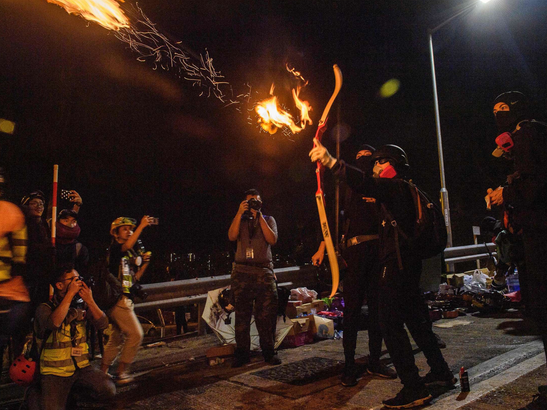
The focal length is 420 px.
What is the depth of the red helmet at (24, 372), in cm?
365.4
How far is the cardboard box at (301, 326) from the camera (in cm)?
624.6
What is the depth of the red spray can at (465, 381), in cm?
367.6
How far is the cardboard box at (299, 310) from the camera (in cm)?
653.1
